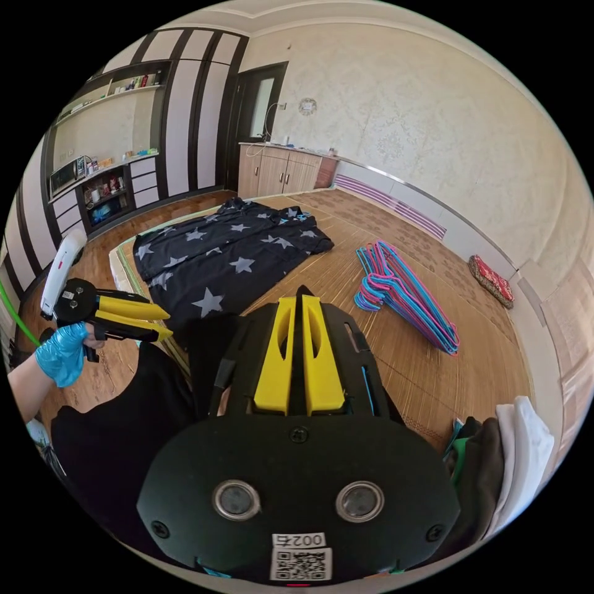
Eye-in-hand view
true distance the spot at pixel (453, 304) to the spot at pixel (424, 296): 43.8cm
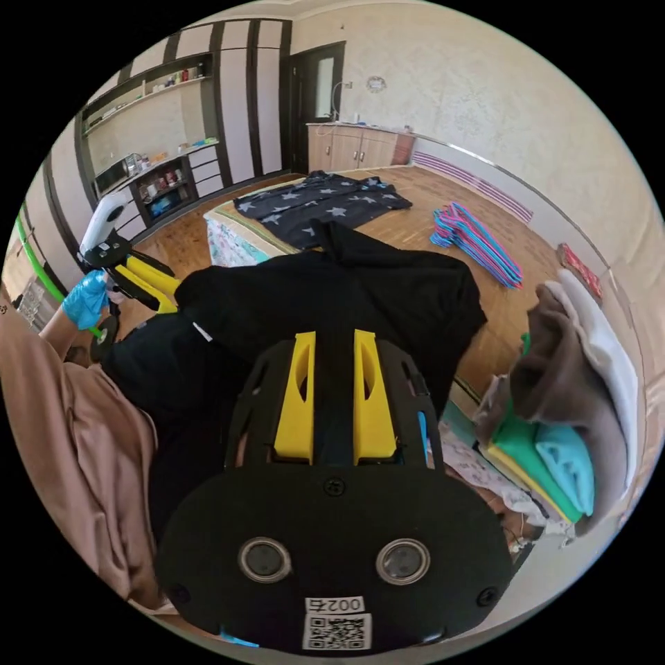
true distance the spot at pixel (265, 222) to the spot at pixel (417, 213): 66.8cm
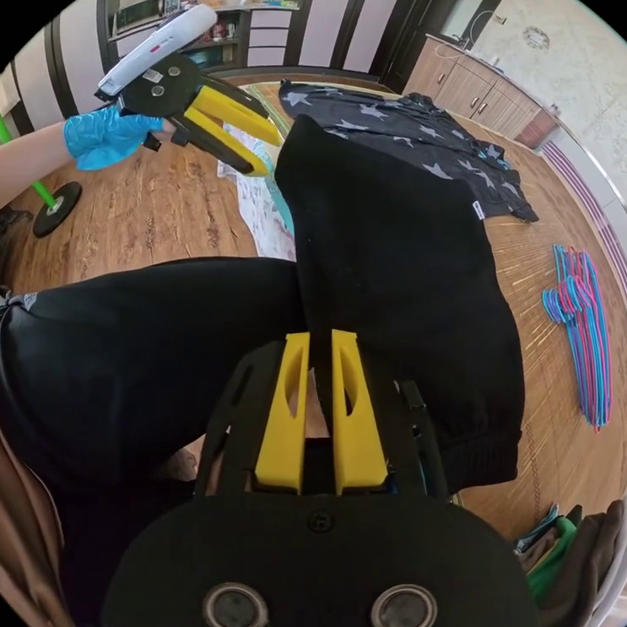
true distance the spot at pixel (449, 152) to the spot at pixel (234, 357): 73.0cm
